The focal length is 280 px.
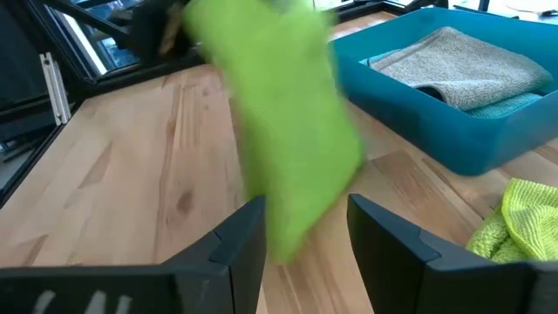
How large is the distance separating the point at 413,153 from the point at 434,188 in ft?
0.167

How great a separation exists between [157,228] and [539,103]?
34.5cm

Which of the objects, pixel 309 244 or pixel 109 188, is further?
pixel 109 188

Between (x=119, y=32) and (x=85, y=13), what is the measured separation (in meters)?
0.065

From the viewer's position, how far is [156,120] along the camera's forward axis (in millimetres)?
466

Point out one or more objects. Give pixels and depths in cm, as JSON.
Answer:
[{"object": "light blue towel", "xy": [506, 105], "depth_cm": 28.0}]

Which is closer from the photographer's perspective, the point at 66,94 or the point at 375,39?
the point at 375,39

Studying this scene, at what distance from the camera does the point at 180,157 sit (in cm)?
36.7

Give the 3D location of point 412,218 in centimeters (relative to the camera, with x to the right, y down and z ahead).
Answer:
(10.4, 5.0, 22.8)

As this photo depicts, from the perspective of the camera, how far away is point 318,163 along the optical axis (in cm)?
22.2

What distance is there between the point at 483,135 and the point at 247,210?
0.692ft

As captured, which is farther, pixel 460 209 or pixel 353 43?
pixel 353 43

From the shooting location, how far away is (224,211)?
0.912 feet

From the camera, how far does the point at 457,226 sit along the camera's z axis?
21.5 cm

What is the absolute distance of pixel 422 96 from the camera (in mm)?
247

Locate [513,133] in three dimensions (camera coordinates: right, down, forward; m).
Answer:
(0.183, -0.019, 0.223)

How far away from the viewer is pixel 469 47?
0.339 metres

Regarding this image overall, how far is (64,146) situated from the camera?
1.525 ft
